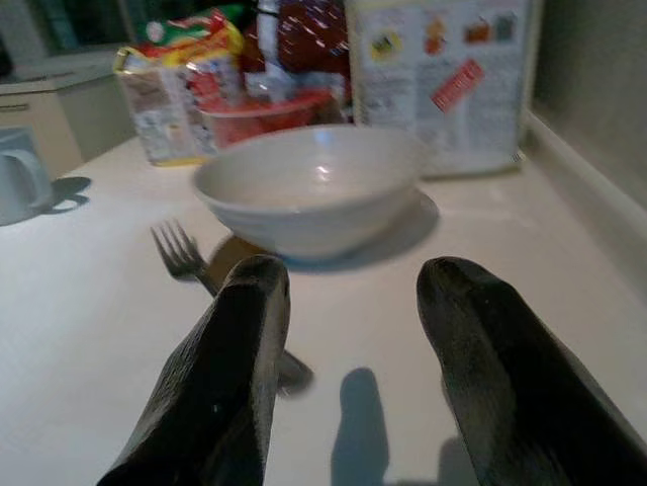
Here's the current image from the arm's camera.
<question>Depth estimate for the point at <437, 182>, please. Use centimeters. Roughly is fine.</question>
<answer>36 centimeters</answer>
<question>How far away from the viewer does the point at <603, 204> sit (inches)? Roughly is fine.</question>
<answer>10 inches</answer>
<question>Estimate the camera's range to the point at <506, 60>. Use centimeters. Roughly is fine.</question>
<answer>31 centimeters</answer>
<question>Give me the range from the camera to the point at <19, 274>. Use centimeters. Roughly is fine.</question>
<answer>31 centimeters</answer>
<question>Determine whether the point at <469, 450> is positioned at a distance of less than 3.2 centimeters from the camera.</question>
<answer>No</answer>
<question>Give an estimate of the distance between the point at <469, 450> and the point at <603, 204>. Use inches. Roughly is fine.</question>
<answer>9 inches</answer>
